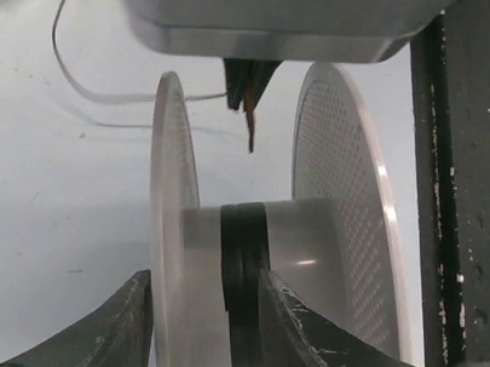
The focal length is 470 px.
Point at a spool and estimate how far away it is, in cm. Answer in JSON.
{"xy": [329, 240], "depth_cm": 18.8}
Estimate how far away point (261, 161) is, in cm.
34.7
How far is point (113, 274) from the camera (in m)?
0.330
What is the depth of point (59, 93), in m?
0.373
